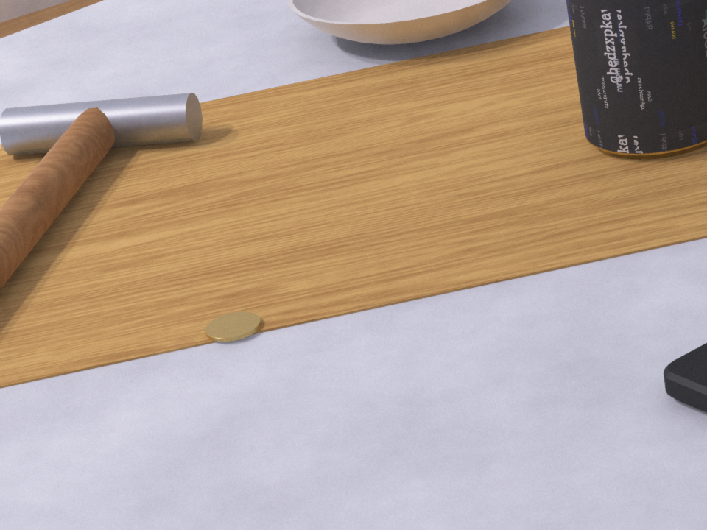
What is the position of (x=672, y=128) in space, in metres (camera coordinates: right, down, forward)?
(0.155, -0.066, 1.106)

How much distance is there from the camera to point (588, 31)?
1.10 m

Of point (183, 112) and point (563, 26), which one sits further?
point (563, 26)

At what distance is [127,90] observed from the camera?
4.425ft

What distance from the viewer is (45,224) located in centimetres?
115.1

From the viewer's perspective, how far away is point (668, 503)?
2.735 ft

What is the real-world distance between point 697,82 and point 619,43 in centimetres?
4.4

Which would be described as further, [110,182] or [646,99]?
[110,182]

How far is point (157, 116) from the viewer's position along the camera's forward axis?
1.24m

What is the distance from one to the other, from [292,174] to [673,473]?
1.260 ft

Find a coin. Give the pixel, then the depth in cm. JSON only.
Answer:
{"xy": [233, 327], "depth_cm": 102.4}

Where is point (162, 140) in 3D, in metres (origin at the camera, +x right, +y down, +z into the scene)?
(-0.105, -0.068, 1.246)

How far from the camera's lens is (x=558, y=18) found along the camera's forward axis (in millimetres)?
1332

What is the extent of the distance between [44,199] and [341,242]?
16.5cm

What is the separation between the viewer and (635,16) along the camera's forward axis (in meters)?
1.08

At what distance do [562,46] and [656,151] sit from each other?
0.19 metres

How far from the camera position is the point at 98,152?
1223 mm

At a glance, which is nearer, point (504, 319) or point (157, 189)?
point (504, 319)
